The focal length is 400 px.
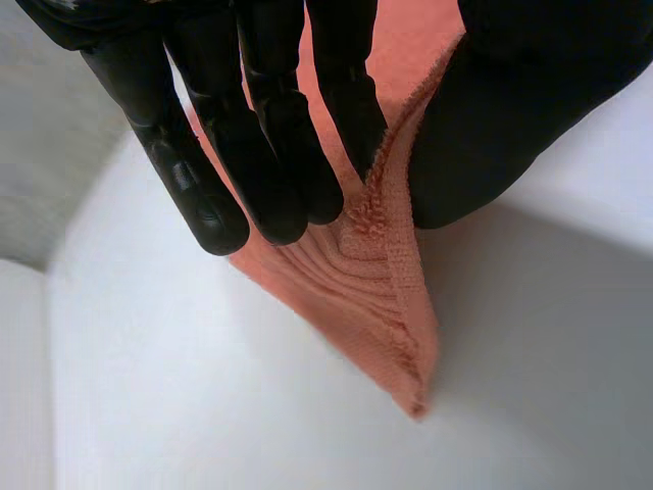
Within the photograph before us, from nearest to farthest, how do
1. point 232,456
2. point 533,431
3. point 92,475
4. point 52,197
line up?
point 533,431 < point 232,456 < point 92,475 < point 52,197

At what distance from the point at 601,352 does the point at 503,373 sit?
0.030 meters

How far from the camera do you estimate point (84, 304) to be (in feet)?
1.424

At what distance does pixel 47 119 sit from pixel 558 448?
700mm

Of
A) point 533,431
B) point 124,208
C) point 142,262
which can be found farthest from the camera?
point 124,208

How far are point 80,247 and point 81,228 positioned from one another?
2.85 inches

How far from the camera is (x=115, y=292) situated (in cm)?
38.5

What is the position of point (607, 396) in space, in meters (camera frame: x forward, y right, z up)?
(0.120, 0.085, -0.045)

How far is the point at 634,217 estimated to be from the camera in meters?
0.136

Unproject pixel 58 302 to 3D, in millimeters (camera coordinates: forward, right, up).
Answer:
(509, -345, -70)

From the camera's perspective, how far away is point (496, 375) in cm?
13.9

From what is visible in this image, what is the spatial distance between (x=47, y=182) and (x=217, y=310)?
20.28 inches

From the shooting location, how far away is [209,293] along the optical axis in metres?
0.270

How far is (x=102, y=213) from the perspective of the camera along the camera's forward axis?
54.6 cm

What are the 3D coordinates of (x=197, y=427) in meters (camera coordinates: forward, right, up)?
(0.222, -0.073, -0.100)

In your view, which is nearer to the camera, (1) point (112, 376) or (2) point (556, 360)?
(2) point (556, 360)

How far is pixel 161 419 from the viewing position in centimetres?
24.7

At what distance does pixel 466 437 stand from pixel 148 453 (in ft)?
0.649

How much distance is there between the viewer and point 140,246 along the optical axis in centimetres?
38.9

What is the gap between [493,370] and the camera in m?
0.140

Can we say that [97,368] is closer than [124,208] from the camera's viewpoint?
Yes

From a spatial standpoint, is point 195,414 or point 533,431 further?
point 195,414

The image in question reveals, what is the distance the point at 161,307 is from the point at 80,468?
0.127 metres
